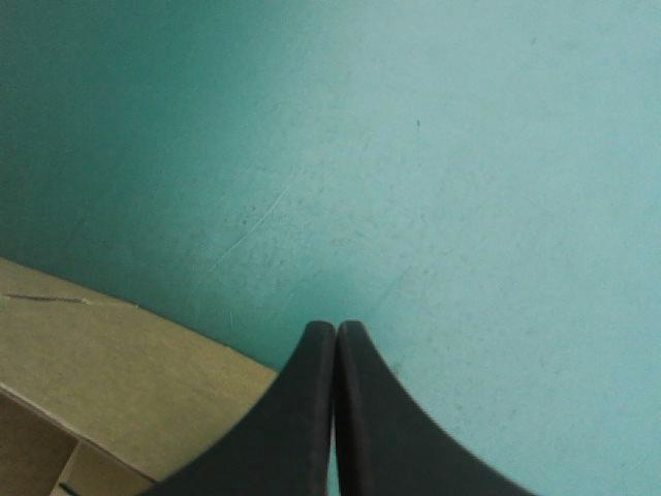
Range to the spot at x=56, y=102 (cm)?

29.8 cm

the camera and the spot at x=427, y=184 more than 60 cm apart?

no

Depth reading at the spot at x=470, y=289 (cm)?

28.9 cm

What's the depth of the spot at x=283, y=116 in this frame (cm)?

30.1 cm

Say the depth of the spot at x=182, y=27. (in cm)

30.7 cm

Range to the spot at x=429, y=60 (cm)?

30.7 cm

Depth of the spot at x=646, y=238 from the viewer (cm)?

29.4 cm

